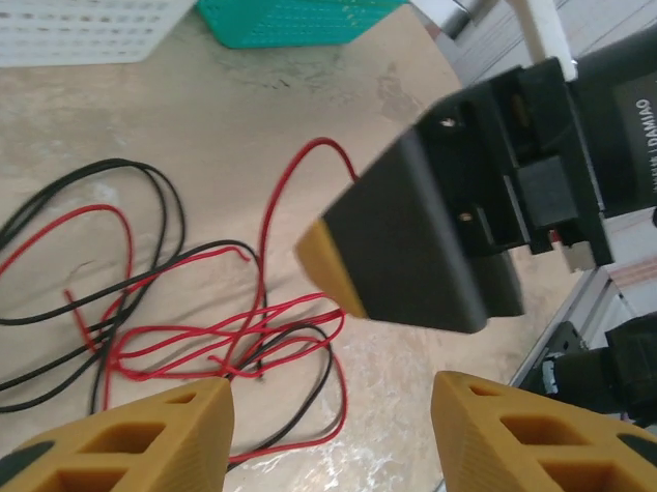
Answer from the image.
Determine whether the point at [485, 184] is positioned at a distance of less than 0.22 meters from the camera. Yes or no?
Yes
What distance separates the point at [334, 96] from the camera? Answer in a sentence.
The camera is 0.441 meters from the point at [334, 96].
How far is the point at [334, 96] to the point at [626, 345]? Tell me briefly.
Looks like 0.374 meters.
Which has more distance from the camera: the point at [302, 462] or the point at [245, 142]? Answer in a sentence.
The point at [245, 142] is the farther one.
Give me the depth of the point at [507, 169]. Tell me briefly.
0.106 meters, roughly.
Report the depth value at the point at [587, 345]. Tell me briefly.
Somewhere near 0.521 meters.
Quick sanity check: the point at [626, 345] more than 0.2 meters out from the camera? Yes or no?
Yes
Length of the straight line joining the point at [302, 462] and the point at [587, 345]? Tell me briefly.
Estimated: 0.438 meters.
